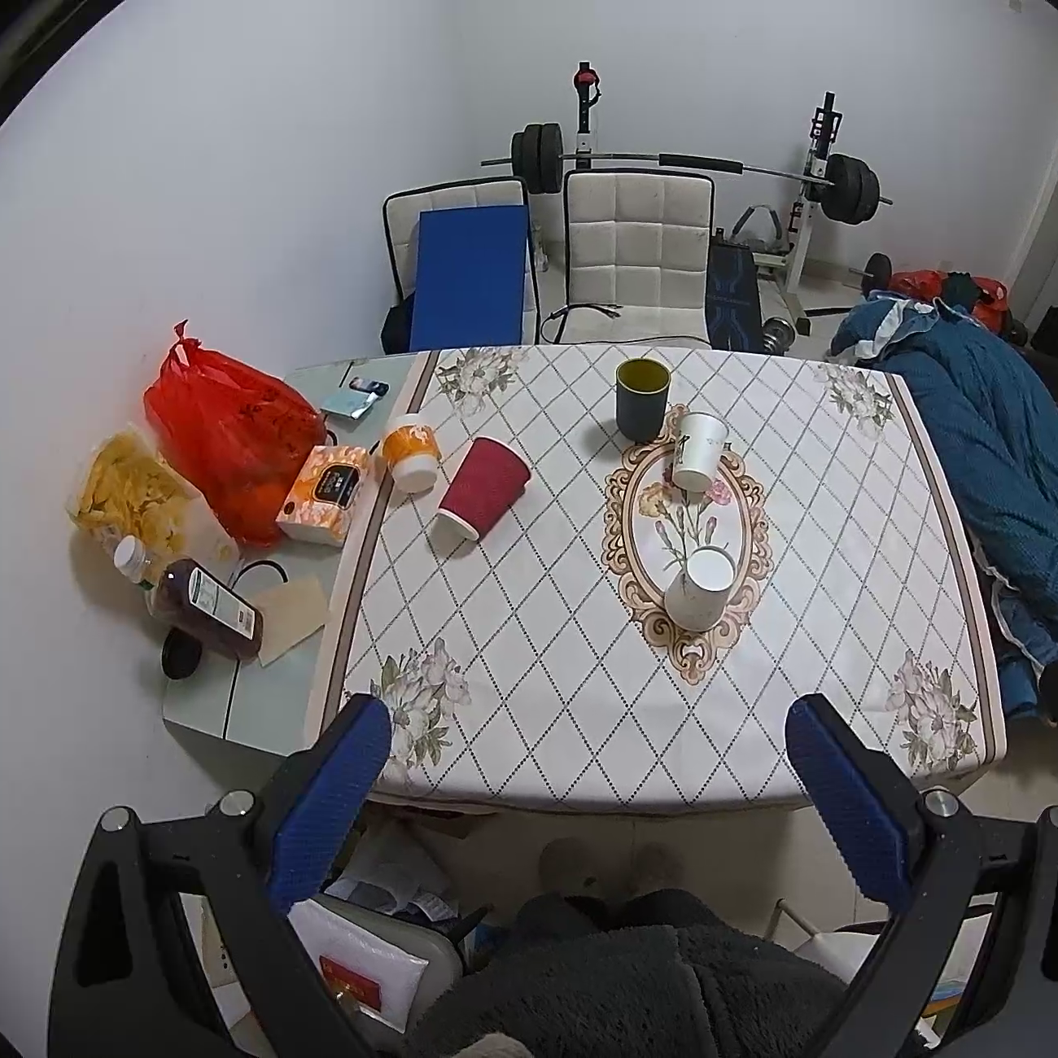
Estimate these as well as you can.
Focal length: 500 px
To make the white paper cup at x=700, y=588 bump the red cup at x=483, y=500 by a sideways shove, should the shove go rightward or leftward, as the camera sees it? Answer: leftward
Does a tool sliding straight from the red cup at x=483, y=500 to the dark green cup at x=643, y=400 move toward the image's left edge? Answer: no
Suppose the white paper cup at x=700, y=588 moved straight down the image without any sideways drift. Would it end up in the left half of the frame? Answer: no
